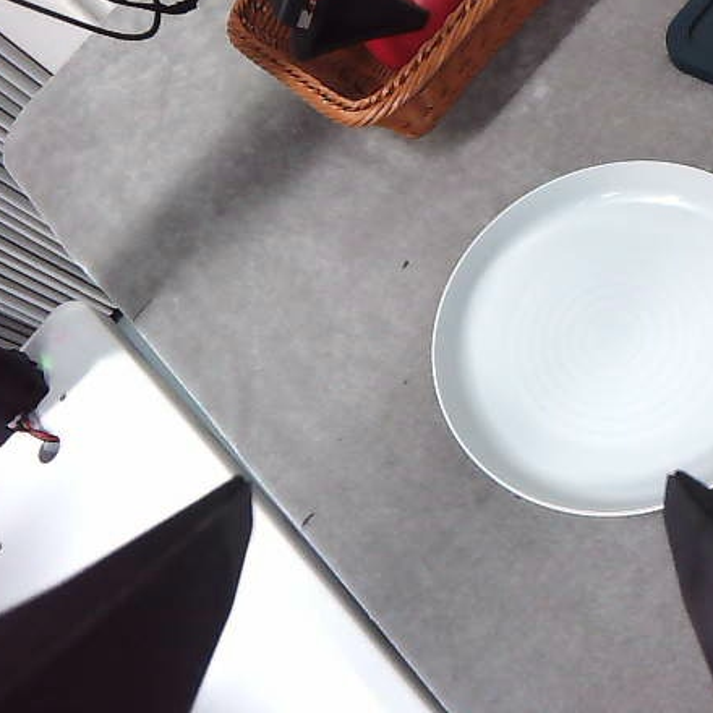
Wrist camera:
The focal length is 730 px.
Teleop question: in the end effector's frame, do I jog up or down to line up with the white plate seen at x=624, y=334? You'd move down.
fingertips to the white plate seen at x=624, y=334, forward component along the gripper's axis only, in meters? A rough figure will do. It's 0.23 m.
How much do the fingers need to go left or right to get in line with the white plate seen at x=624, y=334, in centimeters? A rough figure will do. Just about 8 cm to the right.
